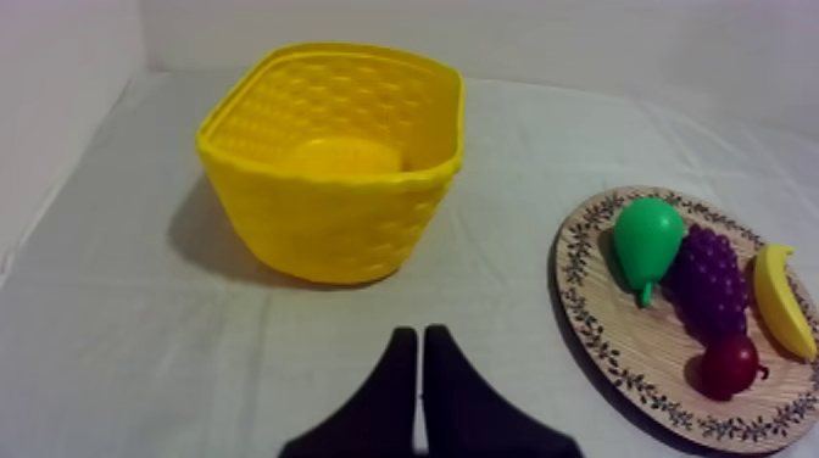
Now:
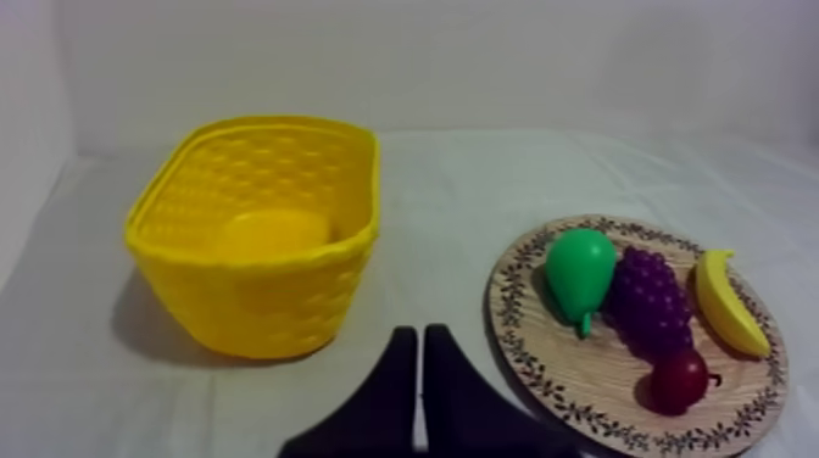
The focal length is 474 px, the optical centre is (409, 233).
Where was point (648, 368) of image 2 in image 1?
[701, 349]
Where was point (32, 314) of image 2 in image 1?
[85, 218]
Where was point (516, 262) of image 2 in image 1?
[584, 221]
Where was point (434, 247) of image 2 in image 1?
[505, 195]
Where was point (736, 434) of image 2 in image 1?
[774, 431]
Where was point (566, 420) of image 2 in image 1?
[617, 386]
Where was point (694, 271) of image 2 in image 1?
[753, 261]
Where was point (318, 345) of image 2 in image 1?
[382, 275]
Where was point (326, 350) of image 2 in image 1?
[387, 281]
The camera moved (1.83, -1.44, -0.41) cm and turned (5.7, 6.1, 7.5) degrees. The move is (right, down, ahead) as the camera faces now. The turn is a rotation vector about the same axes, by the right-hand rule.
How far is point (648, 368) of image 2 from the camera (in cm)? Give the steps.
Match in image 1: (701, 349)
Lens distortion: too large to triangulate
Depth by eye: about 36.3 cm
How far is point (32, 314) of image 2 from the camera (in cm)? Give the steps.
Match in image 1: (85, 218)
Lens distortion: too large to triangulate
Depth by eye: about 35.4 cm
